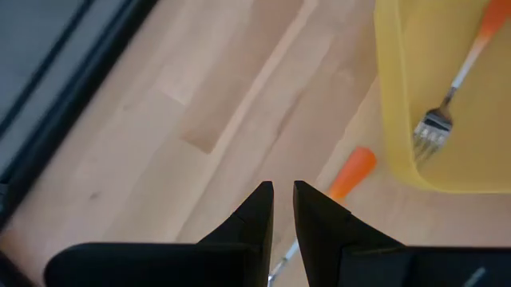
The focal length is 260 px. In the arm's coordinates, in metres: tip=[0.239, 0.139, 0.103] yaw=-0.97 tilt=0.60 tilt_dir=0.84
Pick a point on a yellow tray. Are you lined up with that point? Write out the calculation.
Yellow tray: pixel (426, 28)
Spot straight below the gripper: (292, 199)
Gap right in the image: about 0.124 m
Gap up in the image: about 0.148 m
Image right, in the arm's axes = (cos(yaw), sin(yaw)) = (cos(-0.97), sin(-0.97)) = (0.565, -0.825)
Image up, in the arm's axes = (-sin(yaw), cos(yaw)) = (0.825, 0.565)
Move = gap right * image right + gap up * image up = 0.124 * (0.565, -0.825) + 0.148 * (0.825, 0.565) = (0.192, -0.019) m
Goal = tip + move = (0.239, 0.139) + (0.192, -0.019) = (0.431, 0.120) m
Distance to move = sqrt(0.192^2 + (-0.019)^2) = 0.193 m
Lined up (within 0.02 m)? 0.193 >= 0.02, so no
